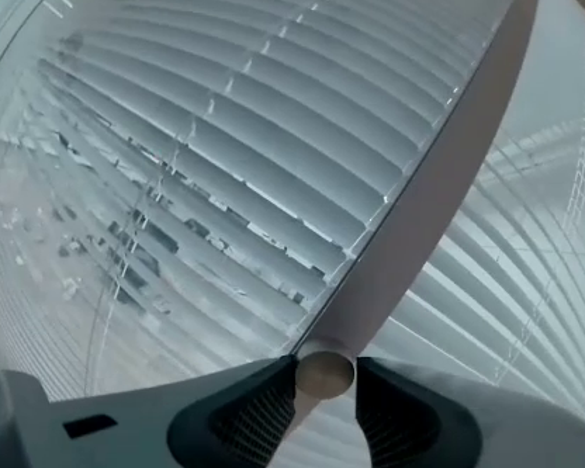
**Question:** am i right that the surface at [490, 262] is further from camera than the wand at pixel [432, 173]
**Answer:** Yes

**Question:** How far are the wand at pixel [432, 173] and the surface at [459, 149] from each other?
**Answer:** 2.7 cm

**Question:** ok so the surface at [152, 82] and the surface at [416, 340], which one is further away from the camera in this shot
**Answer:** The surface at [152, 82]

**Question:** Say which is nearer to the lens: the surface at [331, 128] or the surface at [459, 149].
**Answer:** The surface at [459, 149]

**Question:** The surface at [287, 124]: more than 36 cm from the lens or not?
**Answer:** No

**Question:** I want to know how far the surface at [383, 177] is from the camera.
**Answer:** 14.4 cm

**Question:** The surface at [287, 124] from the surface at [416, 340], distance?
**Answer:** 20.2 cm

